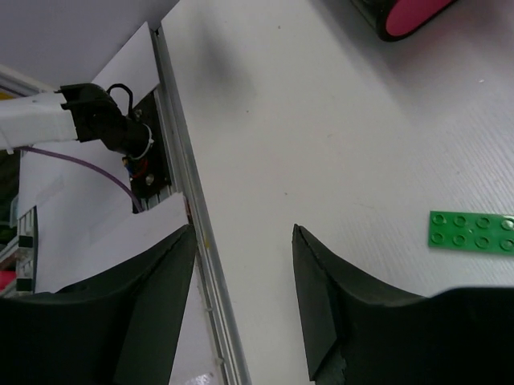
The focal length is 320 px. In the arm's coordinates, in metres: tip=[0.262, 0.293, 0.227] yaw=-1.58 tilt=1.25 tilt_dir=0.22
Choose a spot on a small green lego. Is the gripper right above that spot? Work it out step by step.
Small green lego: pixel (468, 232)
Going straight down, the gripper lands at: (365, 265)
Offset right in the image ≈ 0.092 m
Offset up in the image ≈ 0.023 m
Image right, in the arm's axes = (cos(yaw), sin(yaw)) = (cos(-1.58), sin(-1.58)) = (-0.009, -1.000)
Image up, in the arm's axes = (-sin(yaw), cos(yaw)) = (1.000, -0.009)
Move = offset right * image right + offset up * image up = 0.092 * (-0.009, -1.000) + 0.023 * (1.000, -0.009) = (0.022, -0.092) m
Goal = tip + move = (0.262, 0.293) + (0.022, -0.092) = (0.284, 0.201) m
Length of the move = sqrt(0.022^2 + (-0.092)^2) = 0.095 m
Lined up (within 0.02 m)? 0.095 >= 0.02, so no
